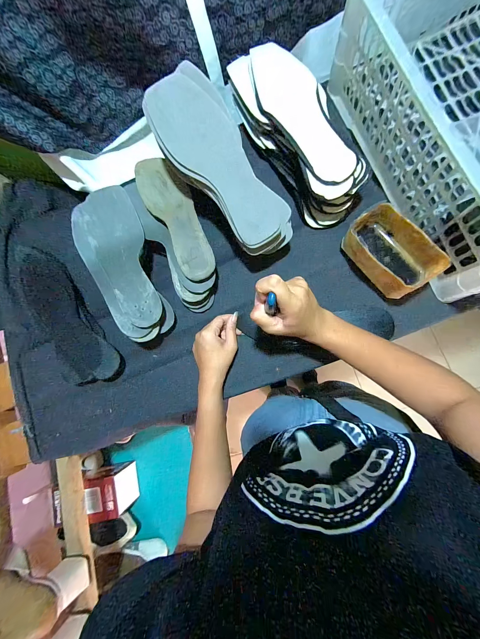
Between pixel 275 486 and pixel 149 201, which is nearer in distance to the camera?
pixel 275 486

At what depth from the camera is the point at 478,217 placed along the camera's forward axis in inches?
10.60

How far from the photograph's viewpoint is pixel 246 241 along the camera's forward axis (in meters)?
0.341

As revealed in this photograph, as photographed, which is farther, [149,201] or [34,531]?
[34,531]

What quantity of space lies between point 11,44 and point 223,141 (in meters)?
0.386

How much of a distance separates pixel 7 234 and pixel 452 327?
5.477 feet

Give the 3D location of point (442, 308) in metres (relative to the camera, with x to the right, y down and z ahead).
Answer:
(0.305, -0.016, 0.363)

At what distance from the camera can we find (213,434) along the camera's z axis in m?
0.354

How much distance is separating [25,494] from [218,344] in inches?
27.90

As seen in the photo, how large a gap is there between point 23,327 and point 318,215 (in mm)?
570

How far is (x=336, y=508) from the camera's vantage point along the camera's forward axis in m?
0.191

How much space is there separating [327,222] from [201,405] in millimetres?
354

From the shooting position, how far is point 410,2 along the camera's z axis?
34.7cm

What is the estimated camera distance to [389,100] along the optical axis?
324mm

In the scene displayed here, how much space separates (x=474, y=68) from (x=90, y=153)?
28.48 inches

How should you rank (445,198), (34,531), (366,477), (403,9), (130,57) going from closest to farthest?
(366,477) < (445,198) < (403,9) < (130,57) < (34,531)

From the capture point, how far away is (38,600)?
0.339 meters

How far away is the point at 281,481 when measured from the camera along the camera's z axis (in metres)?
0.229

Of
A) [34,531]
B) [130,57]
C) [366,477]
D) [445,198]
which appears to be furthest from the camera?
[34,531]

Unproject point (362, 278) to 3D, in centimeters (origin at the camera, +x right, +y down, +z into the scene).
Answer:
(19.8, -6.6, 38.9)

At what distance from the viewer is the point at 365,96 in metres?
0.369

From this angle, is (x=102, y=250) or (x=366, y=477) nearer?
(x=366, y=477)

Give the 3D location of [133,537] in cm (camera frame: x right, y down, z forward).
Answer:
(-26.7, 54.7, 60.3)
